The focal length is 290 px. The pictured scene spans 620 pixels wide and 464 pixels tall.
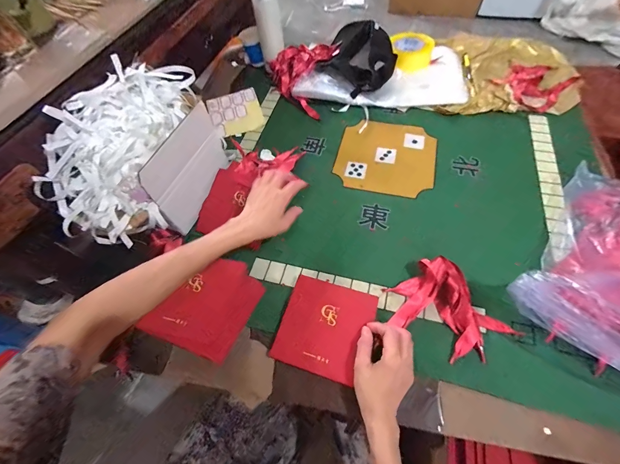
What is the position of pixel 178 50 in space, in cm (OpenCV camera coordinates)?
(-28.9, -40.1, 63.0)

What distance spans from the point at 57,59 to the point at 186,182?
0.874 ft

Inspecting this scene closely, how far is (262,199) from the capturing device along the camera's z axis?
466 millimetres

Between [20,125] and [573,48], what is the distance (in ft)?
8.02

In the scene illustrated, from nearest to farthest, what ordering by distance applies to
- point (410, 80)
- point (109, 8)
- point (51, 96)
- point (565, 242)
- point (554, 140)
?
point (51, 96) < point (565, 242) < point (109, 8) < point (554, 140) < point (410, 80)

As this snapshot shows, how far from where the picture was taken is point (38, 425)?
236mm

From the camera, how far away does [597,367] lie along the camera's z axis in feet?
1.29

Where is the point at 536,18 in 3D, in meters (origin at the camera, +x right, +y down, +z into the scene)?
(1.362, -1.287, 1.722)

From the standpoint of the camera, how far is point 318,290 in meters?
0.48

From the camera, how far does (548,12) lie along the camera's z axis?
5.467 ft

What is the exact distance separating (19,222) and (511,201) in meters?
0.85

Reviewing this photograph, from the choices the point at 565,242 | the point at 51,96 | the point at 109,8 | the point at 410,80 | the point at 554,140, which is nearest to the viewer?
the point at 51,96

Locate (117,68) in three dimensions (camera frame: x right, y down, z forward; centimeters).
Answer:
(-28.2, -24.0, 41.9)

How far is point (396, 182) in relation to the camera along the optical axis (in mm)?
610

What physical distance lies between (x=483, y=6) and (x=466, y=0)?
0.11 metres

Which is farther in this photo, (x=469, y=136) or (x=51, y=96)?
(x=469, y=136)

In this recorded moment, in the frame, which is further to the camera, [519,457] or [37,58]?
[519,457]

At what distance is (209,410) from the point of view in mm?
519

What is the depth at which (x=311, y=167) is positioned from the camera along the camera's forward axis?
0.63 meters

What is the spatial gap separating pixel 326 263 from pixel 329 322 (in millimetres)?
160

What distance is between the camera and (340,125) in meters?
0.70

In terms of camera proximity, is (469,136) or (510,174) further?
(469,136)

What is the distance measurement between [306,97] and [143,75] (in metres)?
0.37
